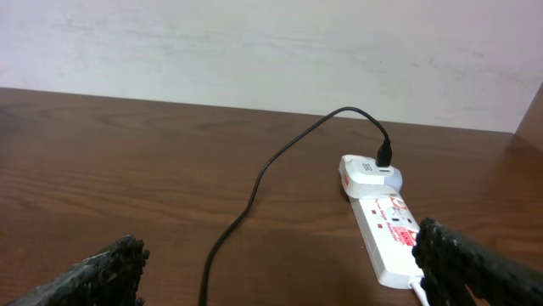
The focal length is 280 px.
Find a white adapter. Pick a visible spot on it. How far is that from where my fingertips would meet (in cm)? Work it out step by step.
Where the fingertips would meet: at (268, 252), depth ≈ 9.5 cm
White adapter: at (372, 183), depth ≈ 33.3 cm
Forward = object depth - fingertip depth = 33.3 - 9.5 = 23.8 cm
Right of the fingertips ≈ 12.5 cm
Down from the fingertips ≈ 0.3 cm
Distance = √(forward² + right² + down²) = √(23.8² + 12.5² + 0.3²) = 26.9 cm
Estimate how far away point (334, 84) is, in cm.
59.2
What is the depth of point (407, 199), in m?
0.392
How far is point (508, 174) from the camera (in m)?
0.475
